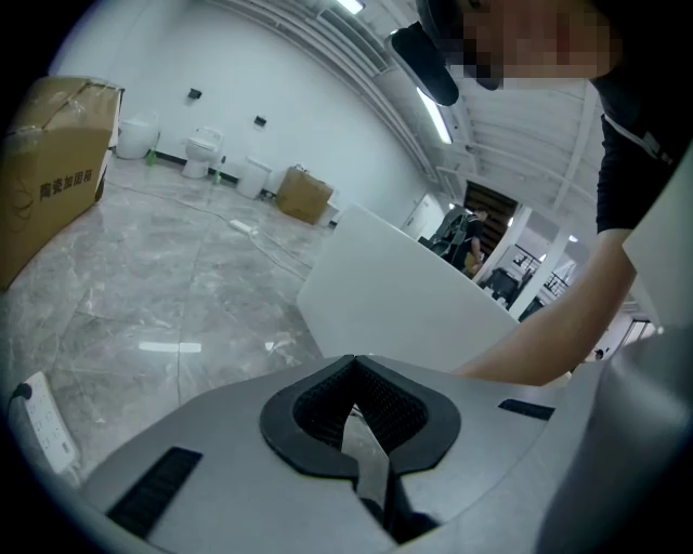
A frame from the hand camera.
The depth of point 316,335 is 684 mm.
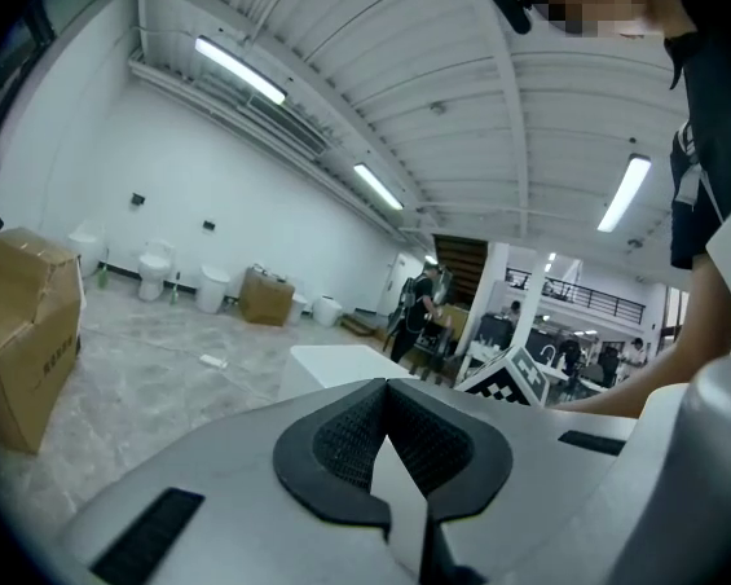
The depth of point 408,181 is 2714 mm.
